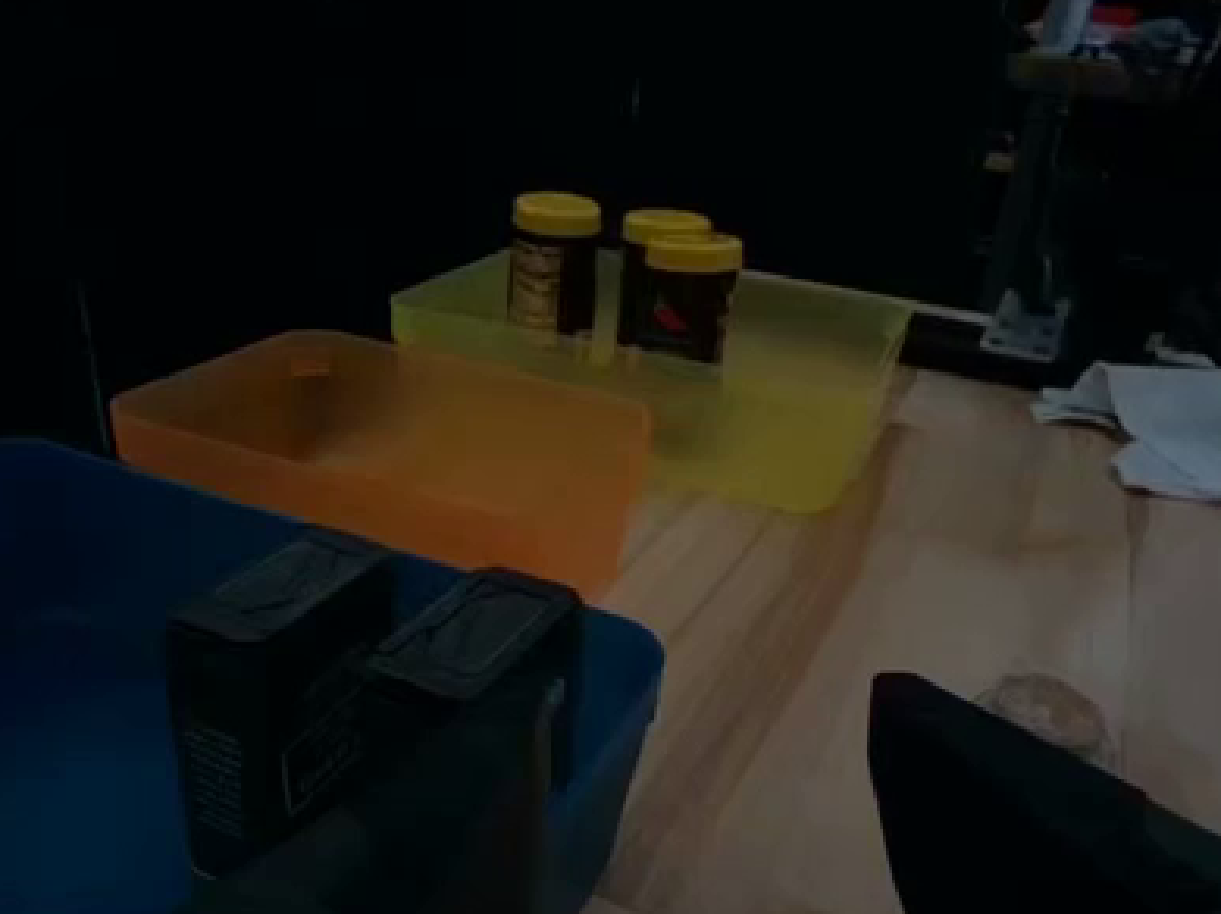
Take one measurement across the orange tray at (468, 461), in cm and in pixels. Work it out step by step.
Real span ≈ 19.9 cm
Edges: (151, 384), (631, 504)
Apparent span = sqrt((631 - 151)^2 + (504 - 384)^2) = 495 px
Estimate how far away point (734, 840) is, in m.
0.312
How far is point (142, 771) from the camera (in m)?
0.311
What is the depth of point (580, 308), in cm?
60.7
